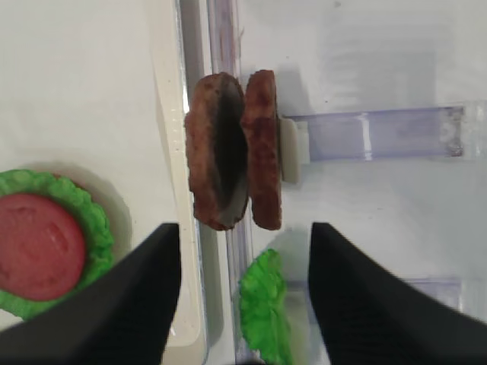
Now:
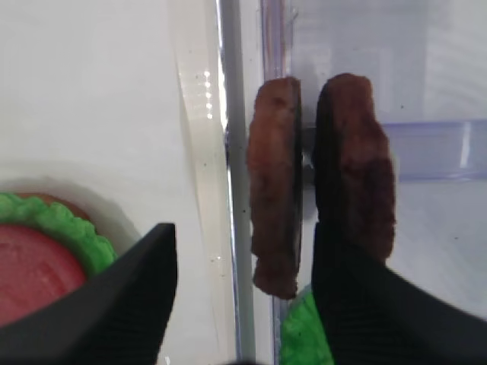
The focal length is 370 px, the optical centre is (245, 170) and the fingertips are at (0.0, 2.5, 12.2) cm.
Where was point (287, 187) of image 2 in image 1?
[207, 139]
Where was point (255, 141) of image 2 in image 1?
[189, 111]
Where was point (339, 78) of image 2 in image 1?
[257, 73]
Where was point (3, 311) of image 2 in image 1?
[21, 265]
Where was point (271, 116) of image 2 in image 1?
[201, 94]
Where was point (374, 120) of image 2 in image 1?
[268, 95]
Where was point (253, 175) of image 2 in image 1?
[187, 133]
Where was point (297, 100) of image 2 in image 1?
[224, 87]
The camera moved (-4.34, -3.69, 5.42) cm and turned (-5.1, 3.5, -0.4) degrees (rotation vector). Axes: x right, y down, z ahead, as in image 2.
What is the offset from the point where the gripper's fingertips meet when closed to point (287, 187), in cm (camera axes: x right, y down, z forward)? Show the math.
In image 1: (207, 139)
Lens distortion: small
Without the rotation = (207, 139) rotated by (5.1, -3.5, 0.4) degrees = (184, 105)
Disparity in x = 184 - 287 = -103 px
Pixels from centre = 184 - 245 = -61 px
Depth = (focal length * move right - pixels from centre * move ahead) / disparity = (370 * (-4.34) - (-61) * 5.42) / (-103) = (-1605.8 - (-330.62)) / (-103) = -1275.18 / (-103) = 12.4 cm
Right of the camera = (x - centre x) * depth / focal length = (287 - 245) * 12.4 / 370 = 1.4 cm
Down from the camera = (y - centre y) * depth / focal length = (187 - 170) * 12.4 / 370 = 0.6 cm
From the fingertips = (right, down, depth) - fingertips = (1.4, 0.6, 12.4) - (0.0, 2.5, 12.2) = (1.4, -1.9, 0.2) cm
Is that point where the fingertips would close? maybe
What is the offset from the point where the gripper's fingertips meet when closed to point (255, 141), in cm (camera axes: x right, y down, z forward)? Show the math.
In image 1: (189, 111)
Lens distortion: small
Without the rotation = (189, 111) rotated by (5.1, -3.5, 0.4) degrees = (165, 75)
Disparity in x = 165 - 255 = -90 px
Pixels from centre = 165 - 245 = -80 px
Depth = (focal length * move right - pixels from centre * move ahead) / disparity = (370 * (-4.34) - (-80) * 5.42) / (-90) = (-1605.8 - (-433.6)) / (-90) = -1172.2 / (-90) = 13.0 cm
Right of the camera = (x - centre x) * depth / focal length = (255 - 245) * 13.0 / 370 = 0.4 cm
Down from the camera = (y - centre y) * depth / focal length = (141 - 170) * 13.0 / 370 = -1.0 cm
From the fingertips = (right, down, depth) - fingertips = (0.4, -1.0, 13.0) - (0.0, 2.5, 12.2) = (0.4, -3.5, 0.8) cm
Is that point where the fingertips would close? no
